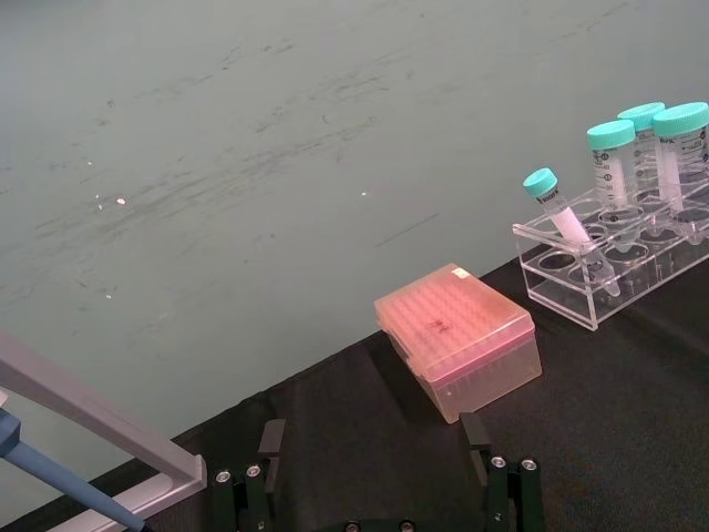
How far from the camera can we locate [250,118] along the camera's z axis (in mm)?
608

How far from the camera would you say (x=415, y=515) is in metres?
0.26

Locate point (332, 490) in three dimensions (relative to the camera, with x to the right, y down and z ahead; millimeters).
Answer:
(-16, 159, 298)

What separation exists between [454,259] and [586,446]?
1.757 feet

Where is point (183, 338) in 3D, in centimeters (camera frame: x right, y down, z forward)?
(-26.7, 12.2, 67.2)

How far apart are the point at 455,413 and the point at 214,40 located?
0.54 meters

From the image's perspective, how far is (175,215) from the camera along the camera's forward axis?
2.018 ft

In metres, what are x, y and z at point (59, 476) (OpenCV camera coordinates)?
(-0.155, 0.113, 0.225)

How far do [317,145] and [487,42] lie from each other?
0.32 meters

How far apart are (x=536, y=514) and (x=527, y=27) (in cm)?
75.2

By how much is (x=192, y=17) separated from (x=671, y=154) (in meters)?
0.55

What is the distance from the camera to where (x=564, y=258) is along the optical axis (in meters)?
0.42

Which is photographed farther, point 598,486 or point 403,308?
point 403,308

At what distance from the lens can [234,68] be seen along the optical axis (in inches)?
22.95

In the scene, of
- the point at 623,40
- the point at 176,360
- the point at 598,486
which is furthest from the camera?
the point at 623,40

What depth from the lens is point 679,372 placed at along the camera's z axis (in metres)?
0.28

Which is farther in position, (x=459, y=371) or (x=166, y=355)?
(x=166, y=355)

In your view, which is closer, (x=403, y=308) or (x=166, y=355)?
(x=403, y=308)

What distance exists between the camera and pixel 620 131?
0.34 meters

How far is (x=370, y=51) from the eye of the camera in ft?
2.07

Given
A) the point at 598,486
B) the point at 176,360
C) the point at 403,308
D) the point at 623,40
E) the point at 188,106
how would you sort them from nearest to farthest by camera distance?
the point at 598,486 → the point at 403,308 → the point at 188,106 → the point at 176,360 → the point at 623,40

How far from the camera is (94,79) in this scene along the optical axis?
53.9 cm

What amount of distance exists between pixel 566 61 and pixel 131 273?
774mm
